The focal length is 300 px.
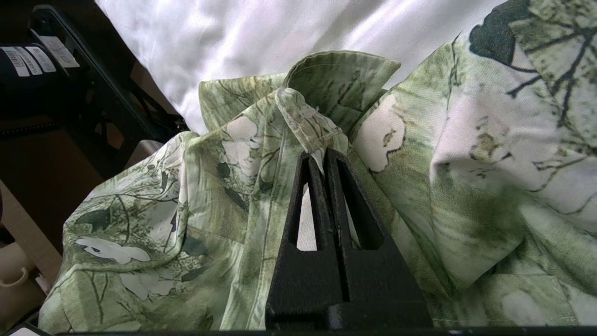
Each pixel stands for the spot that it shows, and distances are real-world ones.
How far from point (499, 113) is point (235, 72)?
148 mm

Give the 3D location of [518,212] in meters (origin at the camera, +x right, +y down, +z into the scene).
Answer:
(0.082, 0.017, 0.114)

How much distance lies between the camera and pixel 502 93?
0.098 meters

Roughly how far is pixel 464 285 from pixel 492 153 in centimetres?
6.0

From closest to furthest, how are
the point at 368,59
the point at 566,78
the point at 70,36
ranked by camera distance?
the point at 566,78 < the point at 368,59 < the point at 70,36

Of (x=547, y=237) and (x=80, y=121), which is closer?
(x=547, y=237)

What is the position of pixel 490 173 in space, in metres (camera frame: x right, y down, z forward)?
(0.067, 0.002, 0.107)

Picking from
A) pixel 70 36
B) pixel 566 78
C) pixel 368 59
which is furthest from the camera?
pixel 70 36

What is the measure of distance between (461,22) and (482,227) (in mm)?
78

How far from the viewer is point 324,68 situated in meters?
0.133

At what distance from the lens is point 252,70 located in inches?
7.24

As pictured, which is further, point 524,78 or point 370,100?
point 370,100

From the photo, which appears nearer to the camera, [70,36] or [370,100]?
[370,100]

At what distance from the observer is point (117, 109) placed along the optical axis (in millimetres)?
373

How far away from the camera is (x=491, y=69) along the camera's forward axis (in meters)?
0.099

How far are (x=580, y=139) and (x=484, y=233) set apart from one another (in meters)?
0.046

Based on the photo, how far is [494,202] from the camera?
11.4 cm

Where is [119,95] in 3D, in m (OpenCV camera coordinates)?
(-0.215, -0.086, 0.359)

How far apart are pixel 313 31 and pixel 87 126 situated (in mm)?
403

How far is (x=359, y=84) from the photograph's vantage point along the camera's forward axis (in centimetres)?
13.5

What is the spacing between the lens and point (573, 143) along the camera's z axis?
9.4 cm

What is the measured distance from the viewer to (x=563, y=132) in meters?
0.094

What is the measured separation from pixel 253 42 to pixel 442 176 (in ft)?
0.411
